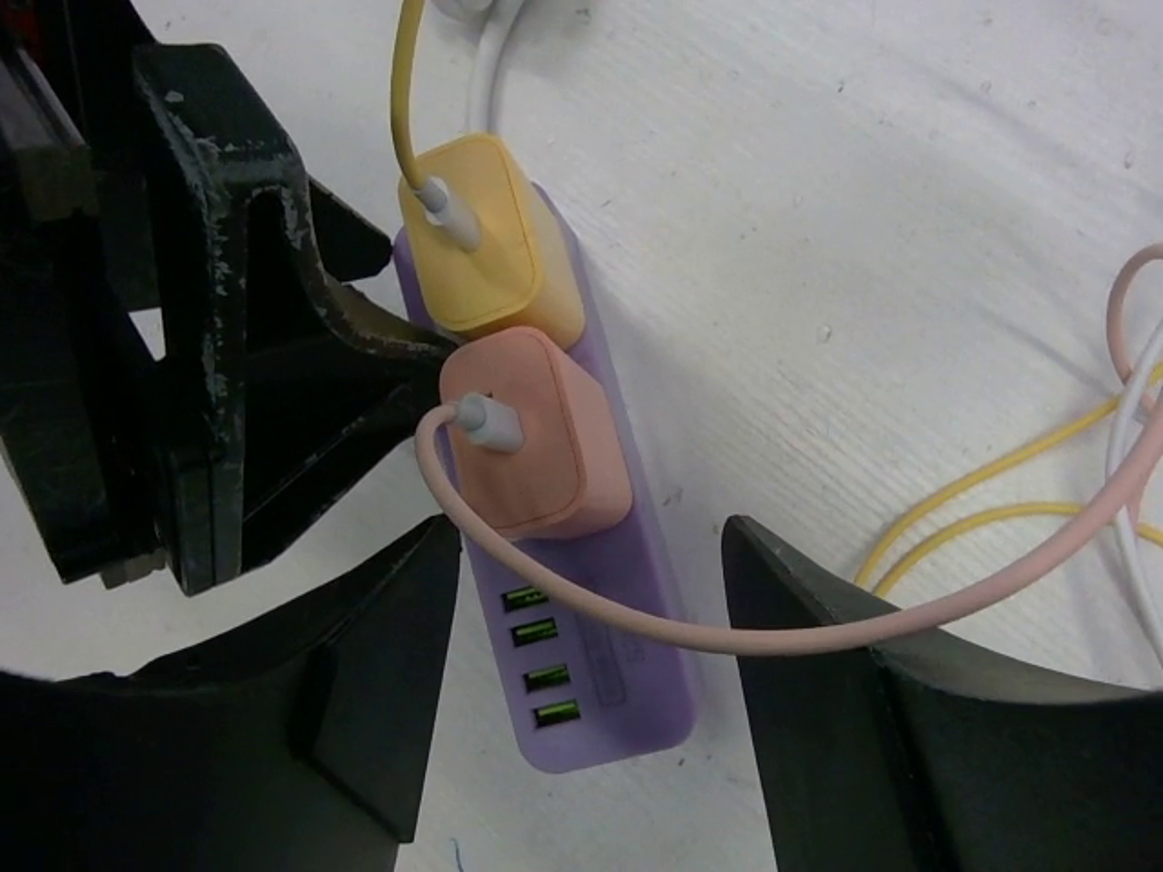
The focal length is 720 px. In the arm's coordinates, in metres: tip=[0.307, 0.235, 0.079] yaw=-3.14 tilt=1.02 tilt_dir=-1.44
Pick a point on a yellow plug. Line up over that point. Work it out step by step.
Yellow plug: at (515, 280)
Going straight down, the gripper lands at: (591, 533)
Error right in the picture ≈ -0.014 m
Error up in the picture ≈ 0.052 m
Picture right, in the arm's axes = (cos(yaw), sin(yaw)) = (cos(-3.14), sin(-3.14)) = (-1.000, -0.002)
Picture up, in the arm's axes = (-sin(yaw), cos(yaw)) = (0.002, -1.000)
Move = error right × picture right + error up × picture up = -0.014 × (-1.000, -0.002) + 0.052 × (0.002, -1.000) = (0.014, -0.052) m
Goal = tip + move = (0.307, 0.235) + (0.014, -0.052) = (0.321, 0.183) m
Length of the move = √(0.014² + (-0.052)²) = 0.054 m
Lined up before moving (within 0.02 m)? 0.054 ≥ 0.02, so no
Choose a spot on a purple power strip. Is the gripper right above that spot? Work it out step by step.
Purple power strip: at (631, 685)
Going straight down, the gripper lands at: (591, 533)
Error right in the picture ≈ 0.003 m
Error up in the picture ≈ -0.037 m
Picture right, in the arm's axes = (cos(yaw), sin(yaw)) = (cos(-3.14), sin(-3.14)) = (-1.000, -0.002)
Picture up, in the arm's axes = (-sin(yaw), cos(yaw)) = (0.002, -1.000)
Move = error right × picture right + error up × picture up = 0.003 × (-1.000, -0.002) + (-0.037) × (0.002, -1.000) = (-0.003, 0.037) m
Goal = tip + move = (0.307, 0.235) + (-0.003, 0.037) = (0.304, 0.272) m
Length of the move = √((-0.003)² + 0.037²) = 0.037 m
Lined up (within 0.02 m)? 0.037 ≥ 0.02, so no
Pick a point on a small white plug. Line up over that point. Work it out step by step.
Small white plug: at (491, 422)
Going straight down, the gripper lands at: (591, 533)
Error right in the picture ≈ -0.014 m
Error up in the picture ≈ 0.020 m
Picture right, in the arm's axes = (cos(yaw), sin(yaw)) = (cos(-3.14), sin(-3.14)) = (-1.000, -0.002)
Picture up, in the arm's axes = (-sin(yaw), cos(yaw)) = (0.002, -1.000)
Move = error right × picture right + error up × picture up = -0.014 × (-1.000, -0.002) + 0.020 × (0.002, -1.000) = (0.014, -0.020) m
Goal = tip + move = (0.307, 0.235) + (0.014, -0.020) = (0.321, 0.215) m
Length of the move = √(0.014² + (-0.020)²) = 0.024 m
Lined up before moving (within 0.02 m)? 0.024 ≥ 0.02, so no
